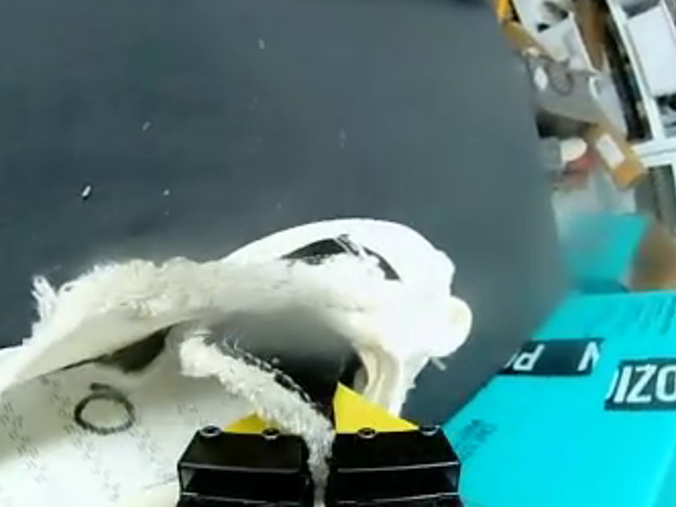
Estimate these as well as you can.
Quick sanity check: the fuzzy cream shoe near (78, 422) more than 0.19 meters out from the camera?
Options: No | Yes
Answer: No
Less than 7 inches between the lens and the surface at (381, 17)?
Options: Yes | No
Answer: No
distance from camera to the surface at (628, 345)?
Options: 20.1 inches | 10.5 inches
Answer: 10.5 inches
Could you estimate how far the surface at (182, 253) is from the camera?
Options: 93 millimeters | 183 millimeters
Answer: 183 millimeters
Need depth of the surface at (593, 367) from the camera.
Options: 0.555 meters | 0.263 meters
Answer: 0.263 meters
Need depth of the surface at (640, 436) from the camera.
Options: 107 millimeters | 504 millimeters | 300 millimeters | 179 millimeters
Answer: 179 millimeters
